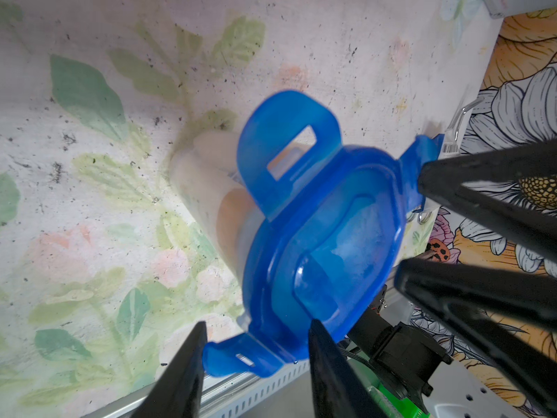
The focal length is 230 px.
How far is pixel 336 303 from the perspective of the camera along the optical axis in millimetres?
102

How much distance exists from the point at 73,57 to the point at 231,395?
38.6 cm

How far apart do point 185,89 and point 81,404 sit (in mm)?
275

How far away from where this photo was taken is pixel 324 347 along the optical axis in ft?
0.26

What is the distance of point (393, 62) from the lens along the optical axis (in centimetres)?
30.0

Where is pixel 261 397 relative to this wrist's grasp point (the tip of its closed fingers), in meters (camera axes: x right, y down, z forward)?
(-0.021, 0.230, 0.278)

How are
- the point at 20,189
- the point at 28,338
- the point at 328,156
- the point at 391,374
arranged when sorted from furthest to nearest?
the point at 391,374 > the point at 28,338 > the point at 20,189 > the point at 328,156

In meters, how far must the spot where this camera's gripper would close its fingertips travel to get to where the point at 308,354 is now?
0.02

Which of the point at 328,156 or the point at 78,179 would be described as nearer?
the point at 328,156

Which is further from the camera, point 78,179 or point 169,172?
point 169,172

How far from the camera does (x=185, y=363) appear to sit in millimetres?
70

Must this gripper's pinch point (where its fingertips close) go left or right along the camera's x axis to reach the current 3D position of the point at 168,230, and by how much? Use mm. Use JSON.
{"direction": "left", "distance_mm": 89}

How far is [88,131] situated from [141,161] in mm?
36

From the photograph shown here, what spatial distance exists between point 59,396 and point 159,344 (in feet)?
0.27

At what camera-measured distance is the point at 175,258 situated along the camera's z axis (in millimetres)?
211

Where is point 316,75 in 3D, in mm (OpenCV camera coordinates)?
(38, -127, 237)

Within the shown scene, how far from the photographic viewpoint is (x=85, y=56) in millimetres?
131

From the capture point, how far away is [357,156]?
3.00 inches

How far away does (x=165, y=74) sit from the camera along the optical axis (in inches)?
6.27

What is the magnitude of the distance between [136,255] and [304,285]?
16.4 cm

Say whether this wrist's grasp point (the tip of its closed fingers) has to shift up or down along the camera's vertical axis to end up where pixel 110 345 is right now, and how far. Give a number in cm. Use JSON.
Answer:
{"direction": "down", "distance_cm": 6.6}

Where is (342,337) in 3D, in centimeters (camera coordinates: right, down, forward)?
(2.8, 5.4, 11.1)

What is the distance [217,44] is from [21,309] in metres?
0.23

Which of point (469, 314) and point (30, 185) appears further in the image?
point (30, 185)

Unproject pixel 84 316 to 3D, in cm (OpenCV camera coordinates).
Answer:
(-15.7, 8.1, 17.9)

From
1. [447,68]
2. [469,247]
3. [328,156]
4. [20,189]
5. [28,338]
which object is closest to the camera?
[328,156]

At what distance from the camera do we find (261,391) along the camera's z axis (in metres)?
0.37
